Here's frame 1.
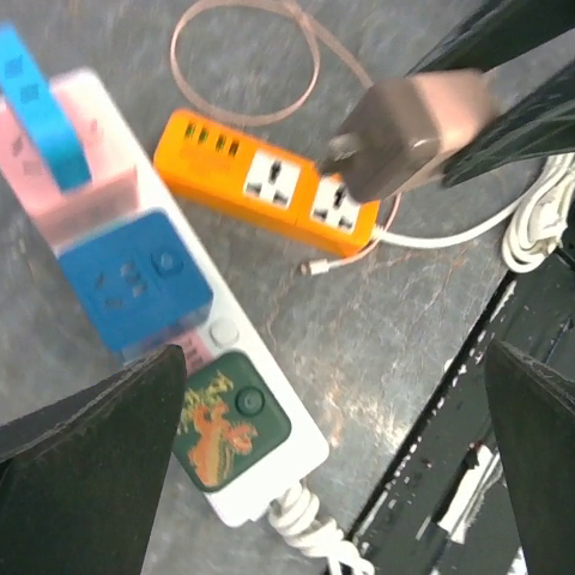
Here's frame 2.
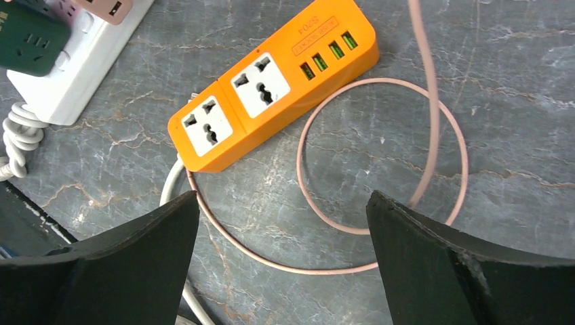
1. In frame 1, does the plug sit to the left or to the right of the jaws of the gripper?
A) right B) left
A
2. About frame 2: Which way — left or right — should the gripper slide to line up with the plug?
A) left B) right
A
